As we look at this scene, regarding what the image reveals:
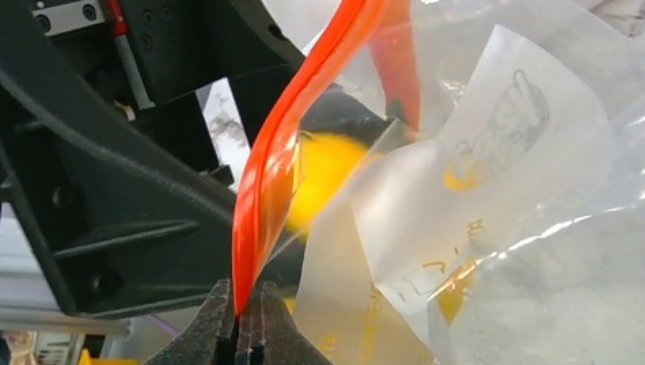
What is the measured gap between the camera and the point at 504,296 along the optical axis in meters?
0.367

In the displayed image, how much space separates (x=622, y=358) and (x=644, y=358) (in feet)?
0.035

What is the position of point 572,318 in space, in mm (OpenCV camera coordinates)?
(137, 75, 330)

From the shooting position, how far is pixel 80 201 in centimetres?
17.7

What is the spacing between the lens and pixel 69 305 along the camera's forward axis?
0.172m

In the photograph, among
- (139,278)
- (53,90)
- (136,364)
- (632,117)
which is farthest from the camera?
(136,364)

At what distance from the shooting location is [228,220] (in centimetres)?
15.2

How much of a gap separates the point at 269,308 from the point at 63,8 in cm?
13.5

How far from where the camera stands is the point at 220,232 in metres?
0.155

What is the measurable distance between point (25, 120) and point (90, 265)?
4.8 cm

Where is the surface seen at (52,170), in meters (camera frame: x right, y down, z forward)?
(-0.081, -0.004, 0.171)

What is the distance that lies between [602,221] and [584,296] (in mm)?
41

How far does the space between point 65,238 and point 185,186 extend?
47 mm

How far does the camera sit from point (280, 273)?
0.145 metres

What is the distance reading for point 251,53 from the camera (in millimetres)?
233

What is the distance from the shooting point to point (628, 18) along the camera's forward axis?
1.111ft

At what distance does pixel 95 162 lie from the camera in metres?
0.167

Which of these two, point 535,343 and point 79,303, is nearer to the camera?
point 79,303

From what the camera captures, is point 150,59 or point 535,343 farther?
point 535,343

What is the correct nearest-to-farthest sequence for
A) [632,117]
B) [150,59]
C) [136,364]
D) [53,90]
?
1. [53,90]
2. [150,59]
3. [632,117]
4. [136,364]

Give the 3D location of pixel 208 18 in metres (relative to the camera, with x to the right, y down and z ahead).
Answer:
(-0.046, -0.066, 0.237)

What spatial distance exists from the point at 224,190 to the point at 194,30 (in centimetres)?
9.9

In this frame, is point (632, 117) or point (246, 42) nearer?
point (246, 42)
